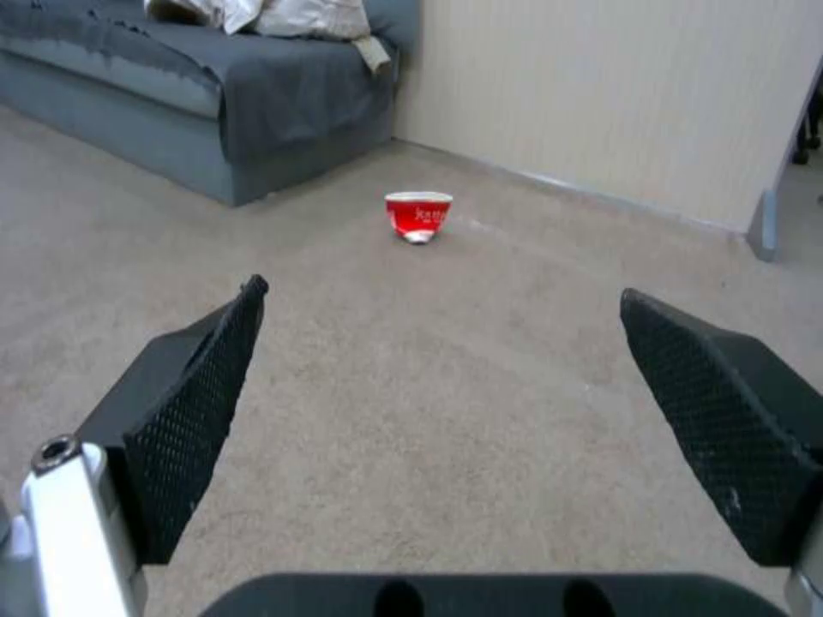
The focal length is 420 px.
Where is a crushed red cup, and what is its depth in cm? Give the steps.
Location: (416, 211)
Edges: (389, 218), (445, 218)
Apparent span = 445 - 389 = 56 px
True span ≈ 13.2 cm
Depth = focal length · true span / apparent span = 420 · 13.2 / 56 = 99.0 cm
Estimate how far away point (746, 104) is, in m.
1.097
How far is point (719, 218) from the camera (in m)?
1.206
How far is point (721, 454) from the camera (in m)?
0.085
